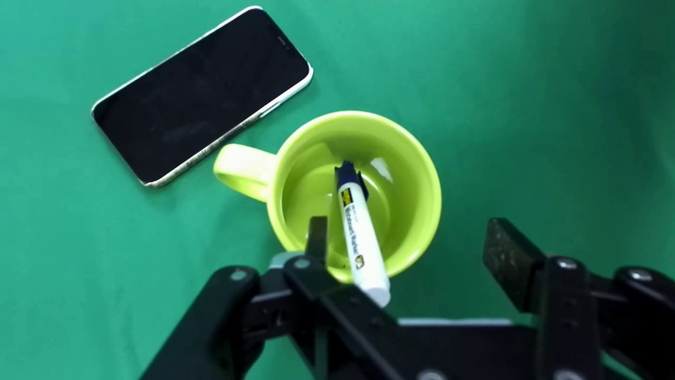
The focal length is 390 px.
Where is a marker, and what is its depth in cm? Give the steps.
Position in the image: (364, 237)
Endpoints: (344, 238), (375, 231)
Size in pixels = √((375 − 344)² + (238 − 231)²) = 32 px
Physical size ≈ 1.5 cm
Depth = focal length × physical size / size in pixels = 390 × 1.5 / 32 = 18.3 cm
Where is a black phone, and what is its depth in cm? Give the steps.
Position in the image: (203, 95)
Endpoints: (118, 152), (285, 35)
Size in pixels = √((285 − 118)² + (152 − 35)²) = 204 px
Physical size ≈ 14.6 cm
Depth = focal length × physical size / size in pixels = 390 × 14.6 / 204 = 27.9 cm
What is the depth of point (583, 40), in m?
0.327
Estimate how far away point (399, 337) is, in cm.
8.1
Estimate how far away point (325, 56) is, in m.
0.300
